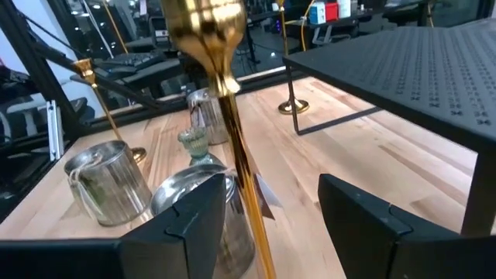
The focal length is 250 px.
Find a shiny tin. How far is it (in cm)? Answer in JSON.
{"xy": [108, 190], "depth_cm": 31.1}
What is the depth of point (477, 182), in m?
0.148
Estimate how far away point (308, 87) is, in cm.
66.4
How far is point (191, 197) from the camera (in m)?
0.080
